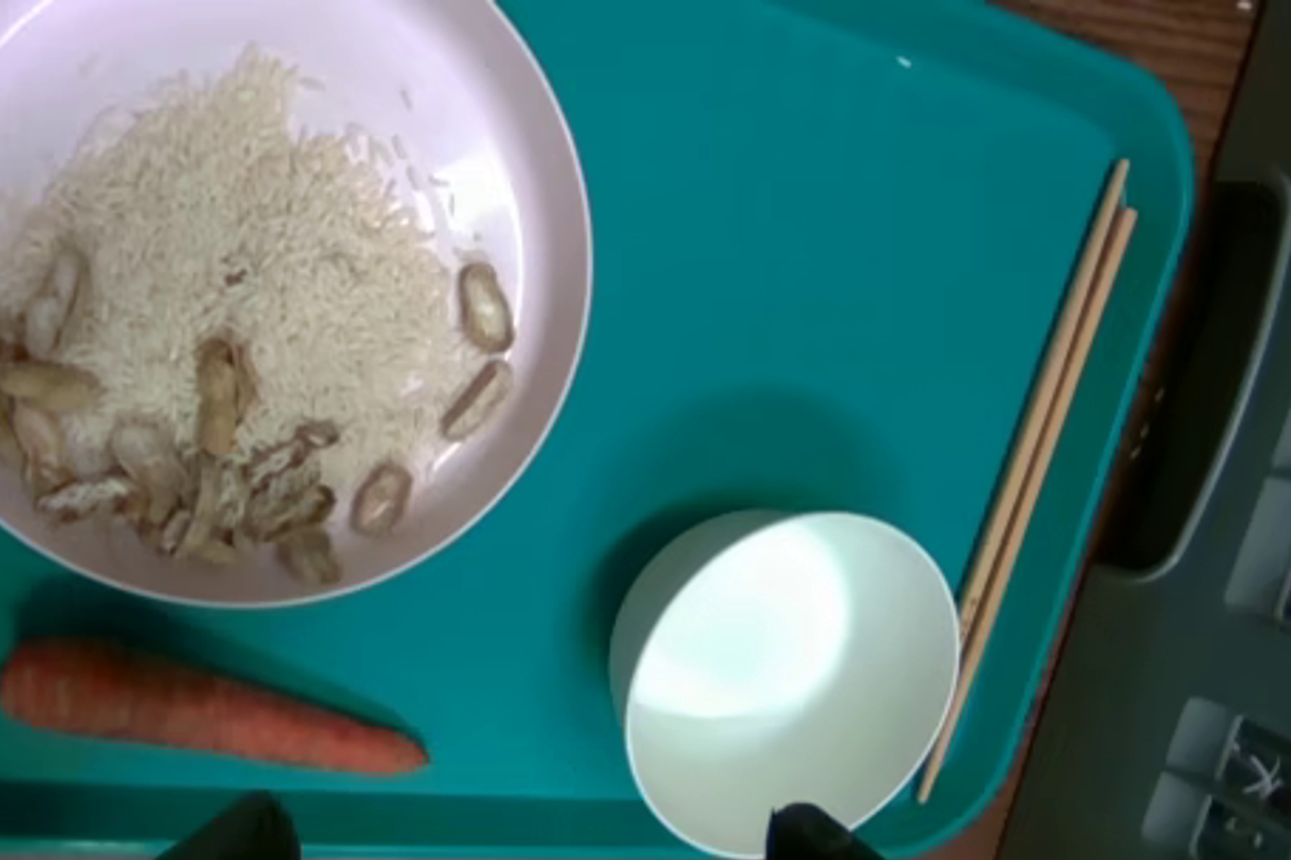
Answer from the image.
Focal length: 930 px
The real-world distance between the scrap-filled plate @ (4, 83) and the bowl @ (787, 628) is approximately 29 cm.
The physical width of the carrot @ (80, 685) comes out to 2 cm.
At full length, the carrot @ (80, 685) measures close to 12 cm.
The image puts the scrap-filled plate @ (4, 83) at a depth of 22 cm.
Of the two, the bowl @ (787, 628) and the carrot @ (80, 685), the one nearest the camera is the carrot.
